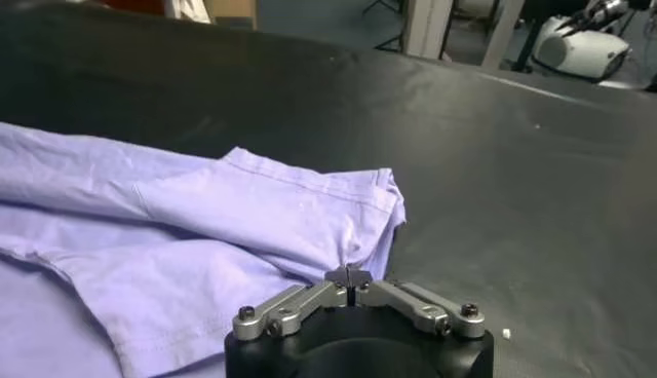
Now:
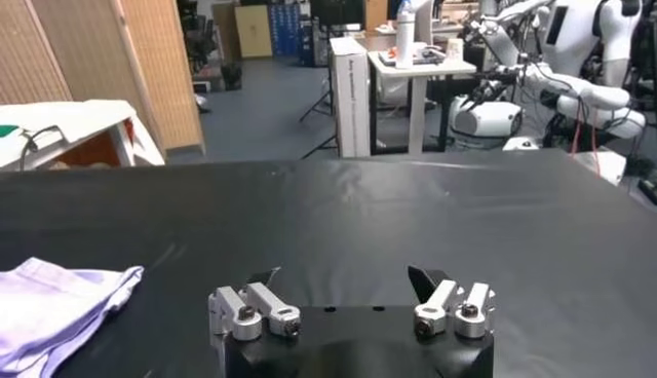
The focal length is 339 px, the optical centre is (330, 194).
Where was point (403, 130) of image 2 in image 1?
[477, 47]
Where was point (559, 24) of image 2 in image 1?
out of view
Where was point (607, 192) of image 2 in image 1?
out of view
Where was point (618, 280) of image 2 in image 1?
out of view
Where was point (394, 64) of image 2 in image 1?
out of view
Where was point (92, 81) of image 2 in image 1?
out of view
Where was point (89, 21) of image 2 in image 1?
out of view
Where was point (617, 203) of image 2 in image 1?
out of view
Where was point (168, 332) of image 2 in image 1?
hidden
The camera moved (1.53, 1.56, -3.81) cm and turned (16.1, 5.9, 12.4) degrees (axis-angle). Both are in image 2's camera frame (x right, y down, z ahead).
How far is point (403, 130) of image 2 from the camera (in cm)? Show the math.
In image 1: (477, 47)
Lens distortion: small
Without the rotation = (477, 47) rotated by (-16.1, -5.9, -12.4) degrees = (406, 132)
Disparity in x = 406 - 403 = 3 px, too small to triangulate
Estimated depth ≈ 293.3 cm
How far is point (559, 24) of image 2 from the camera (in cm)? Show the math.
In image 1: out of view, so can't triangulate
Estimated depth ≈ 155.0 cm
